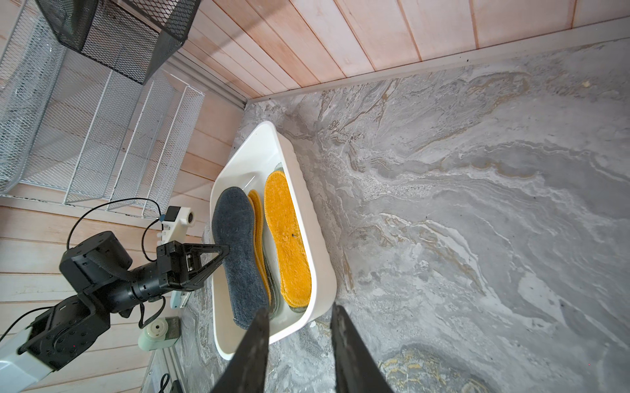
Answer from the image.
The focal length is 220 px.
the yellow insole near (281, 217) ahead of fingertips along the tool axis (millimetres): 264
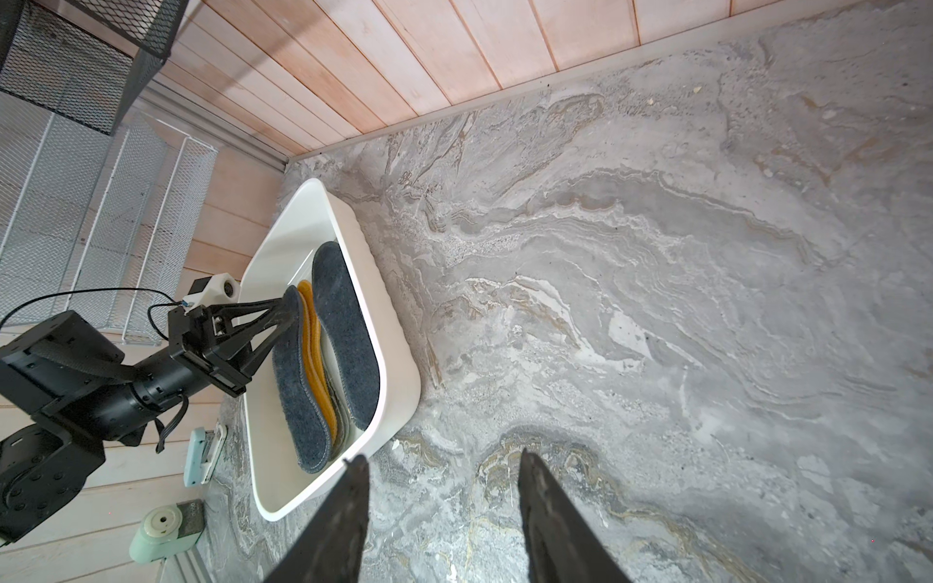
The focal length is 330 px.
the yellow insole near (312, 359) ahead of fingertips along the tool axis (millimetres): 289
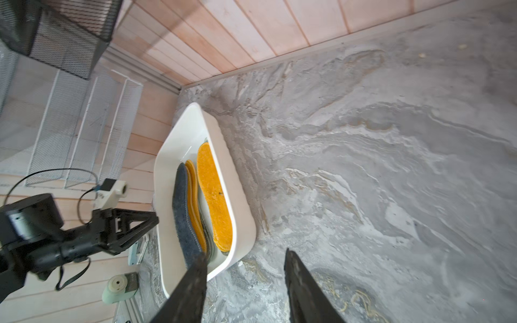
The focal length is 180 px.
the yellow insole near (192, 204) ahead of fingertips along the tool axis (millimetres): 278
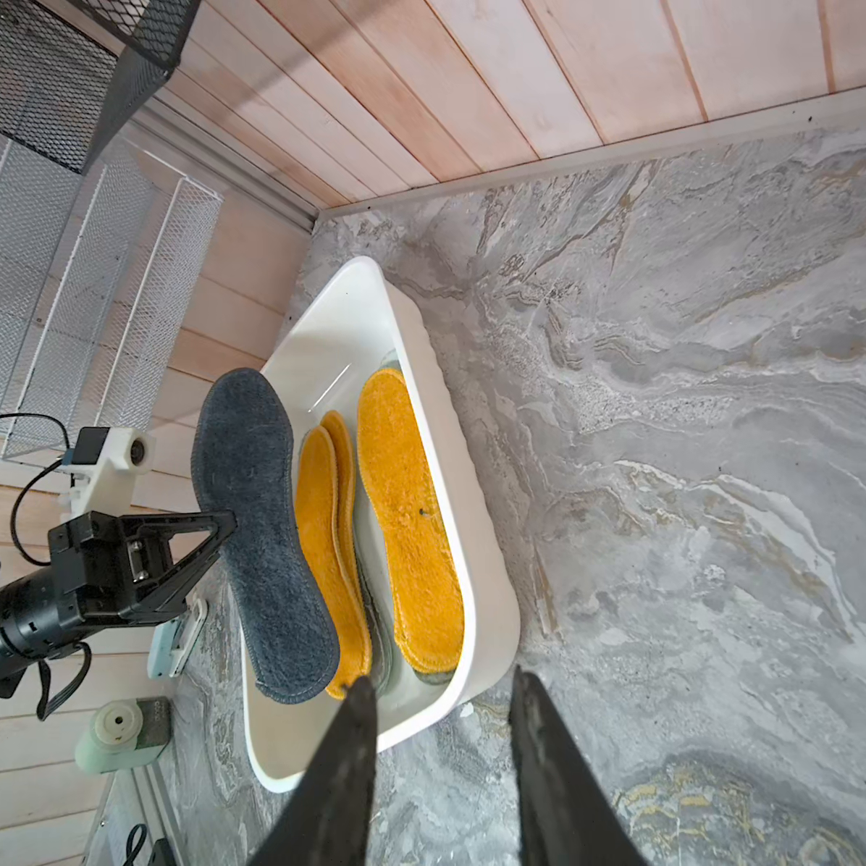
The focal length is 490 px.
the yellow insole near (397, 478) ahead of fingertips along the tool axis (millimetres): 258
